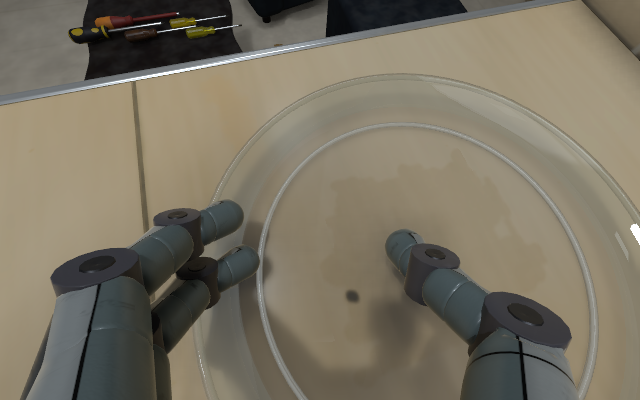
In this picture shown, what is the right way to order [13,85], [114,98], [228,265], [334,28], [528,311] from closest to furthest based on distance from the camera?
[528,311] → [228,265] → [114,98] → [334,28] → [13,85]

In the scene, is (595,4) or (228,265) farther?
(595,4)

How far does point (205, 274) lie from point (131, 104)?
5.69 inches

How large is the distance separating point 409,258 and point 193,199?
12.4cm

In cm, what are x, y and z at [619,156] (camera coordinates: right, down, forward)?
(20.8, -3.0, 18.0)

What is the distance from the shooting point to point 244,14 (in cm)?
150.8

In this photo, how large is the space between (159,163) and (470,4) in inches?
85.76

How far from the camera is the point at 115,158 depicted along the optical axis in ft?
0.53

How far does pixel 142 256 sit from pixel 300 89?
6.01 inches

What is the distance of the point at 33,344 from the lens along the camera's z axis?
0.12m

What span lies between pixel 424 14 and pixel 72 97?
3.694ft

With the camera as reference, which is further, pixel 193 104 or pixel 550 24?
pixel 550 24

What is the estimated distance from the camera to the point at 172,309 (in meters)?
0.09

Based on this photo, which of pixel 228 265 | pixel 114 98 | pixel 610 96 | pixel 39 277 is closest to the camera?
pixel 228 265

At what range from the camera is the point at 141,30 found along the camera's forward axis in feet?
2.54

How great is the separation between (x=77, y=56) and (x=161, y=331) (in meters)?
1.90

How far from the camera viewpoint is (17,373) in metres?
0.12

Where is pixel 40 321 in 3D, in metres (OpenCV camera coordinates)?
(-0.138, 0.060, 0.128)

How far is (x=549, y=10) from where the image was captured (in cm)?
23.4

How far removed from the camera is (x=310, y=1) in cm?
149.5

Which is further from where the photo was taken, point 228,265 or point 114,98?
point 114,98

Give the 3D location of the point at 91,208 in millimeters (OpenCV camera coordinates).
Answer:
(-131, 5, 149)

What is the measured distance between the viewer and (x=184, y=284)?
3.80 inches
